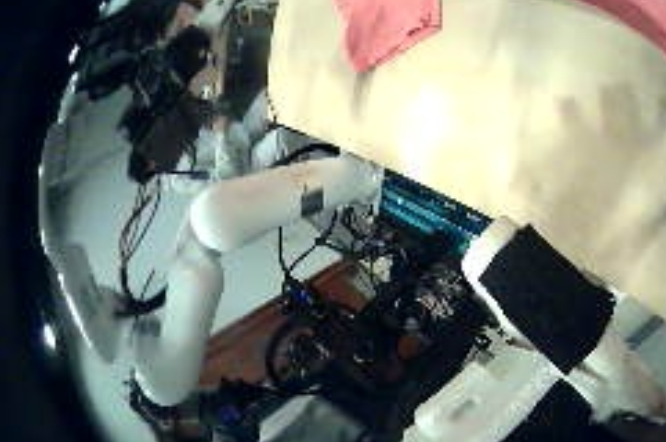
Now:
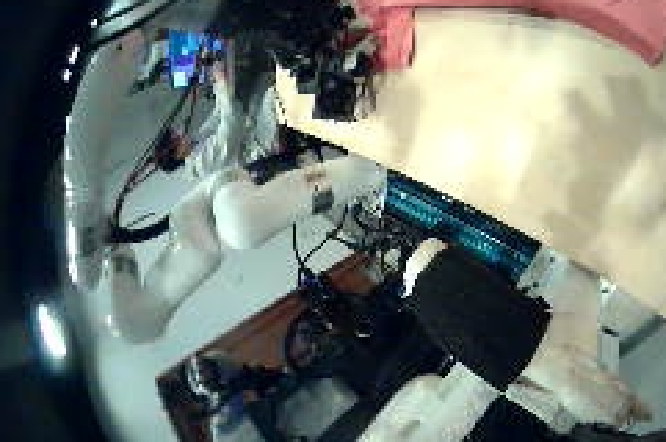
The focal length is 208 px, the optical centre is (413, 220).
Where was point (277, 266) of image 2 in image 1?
[257, 272]
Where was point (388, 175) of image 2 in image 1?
[384, 176]
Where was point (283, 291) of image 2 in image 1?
[262, 300]
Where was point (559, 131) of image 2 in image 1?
[572, 131]
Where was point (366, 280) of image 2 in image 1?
[351, 290]
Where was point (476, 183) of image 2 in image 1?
[485, 185]
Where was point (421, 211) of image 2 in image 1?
[417, 217]
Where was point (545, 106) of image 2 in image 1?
[559, 106]
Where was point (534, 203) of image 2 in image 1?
[545, 204]
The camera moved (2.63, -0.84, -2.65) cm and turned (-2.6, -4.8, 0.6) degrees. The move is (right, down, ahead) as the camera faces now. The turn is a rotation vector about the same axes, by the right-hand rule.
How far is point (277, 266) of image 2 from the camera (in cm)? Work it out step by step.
In image 1: (257, 272)
Lens distortion: too large to triangulate
Depth by eye: about 153.8 cm
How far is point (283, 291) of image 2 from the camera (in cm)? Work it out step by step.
In image 1: (262, 300)
Lens distortion: too large to triangulate
Depth by eye: about 140.8 cm
